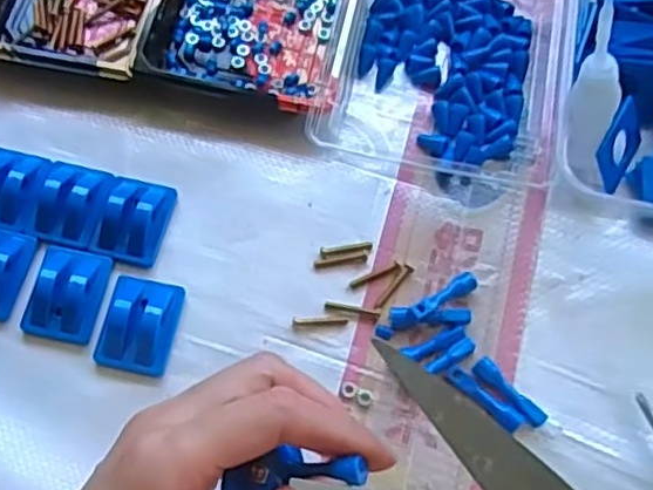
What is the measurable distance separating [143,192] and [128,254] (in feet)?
0.109

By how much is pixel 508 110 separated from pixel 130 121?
203 millimetres

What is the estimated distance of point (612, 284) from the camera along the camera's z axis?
14.93 inches

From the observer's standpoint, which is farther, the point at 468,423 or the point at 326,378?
the point at 326,378

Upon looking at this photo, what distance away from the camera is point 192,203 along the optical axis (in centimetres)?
39.0

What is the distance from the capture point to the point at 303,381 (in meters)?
0.274

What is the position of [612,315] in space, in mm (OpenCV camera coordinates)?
(133, 33, 373)

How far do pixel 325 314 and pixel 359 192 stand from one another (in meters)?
0.069

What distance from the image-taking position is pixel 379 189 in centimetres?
39.6

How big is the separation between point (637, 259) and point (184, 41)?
26.3 cm

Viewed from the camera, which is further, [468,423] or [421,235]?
[421,235]

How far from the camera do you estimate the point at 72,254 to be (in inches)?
14.51

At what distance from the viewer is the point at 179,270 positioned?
1.232ft

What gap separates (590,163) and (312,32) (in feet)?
0.549

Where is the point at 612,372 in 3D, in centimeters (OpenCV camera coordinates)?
(12.8, 5.7, 36.2)

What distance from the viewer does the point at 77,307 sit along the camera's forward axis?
351mm

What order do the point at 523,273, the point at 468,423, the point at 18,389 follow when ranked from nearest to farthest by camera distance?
the point at 468,423, the point at 18,389, the point at 523,273

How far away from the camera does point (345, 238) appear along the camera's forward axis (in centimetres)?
38.1

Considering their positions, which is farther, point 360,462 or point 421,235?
point 421,235

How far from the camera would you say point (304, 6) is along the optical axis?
44.0 centimetres

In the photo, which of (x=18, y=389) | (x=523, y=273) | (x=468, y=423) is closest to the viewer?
(x=468, y=423)

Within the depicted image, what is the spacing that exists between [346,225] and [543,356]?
110 millimetres

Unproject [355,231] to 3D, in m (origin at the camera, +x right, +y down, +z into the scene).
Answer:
(0.014, -0.007, 0.384)
